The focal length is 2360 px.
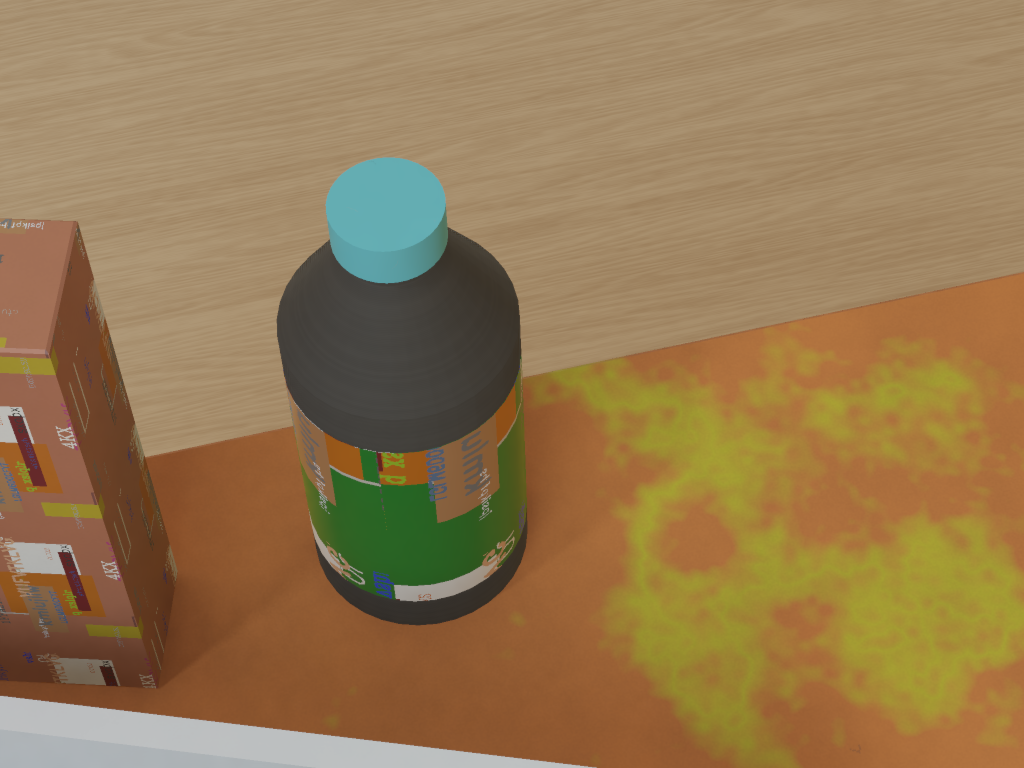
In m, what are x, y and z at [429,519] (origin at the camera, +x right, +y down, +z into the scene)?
(-0.023, 0.038, 0.654)

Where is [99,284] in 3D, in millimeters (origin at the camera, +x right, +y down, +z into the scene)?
(-275, -66, 1571)

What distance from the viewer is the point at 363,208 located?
58.8cm

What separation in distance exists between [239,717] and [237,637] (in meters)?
0.03

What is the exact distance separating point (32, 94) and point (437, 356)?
3.690 ft

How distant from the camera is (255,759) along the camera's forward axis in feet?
1.96

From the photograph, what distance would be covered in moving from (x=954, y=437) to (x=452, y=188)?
0.90m

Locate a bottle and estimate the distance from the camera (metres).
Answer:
(406,401), 0.609 metres

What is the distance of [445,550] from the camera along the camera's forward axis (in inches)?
26.36

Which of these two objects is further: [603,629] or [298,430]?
[603,629]

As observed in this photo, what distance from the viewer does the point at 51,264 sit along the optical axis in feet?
1.85

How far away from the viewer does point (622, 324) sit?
1.54 m

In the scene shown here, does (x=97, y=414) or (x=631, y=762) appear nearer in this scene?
(x=97, y=414)

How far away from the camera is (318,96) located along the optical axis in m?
1.66

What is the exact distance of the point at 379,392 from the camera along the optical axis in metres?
0.61

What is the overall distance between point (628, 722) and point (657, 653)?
24 millimetres

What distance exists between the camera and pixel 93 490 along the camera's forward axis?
60.1cm

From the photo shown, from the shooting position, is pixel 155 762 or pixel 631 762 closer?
pixel 155 762
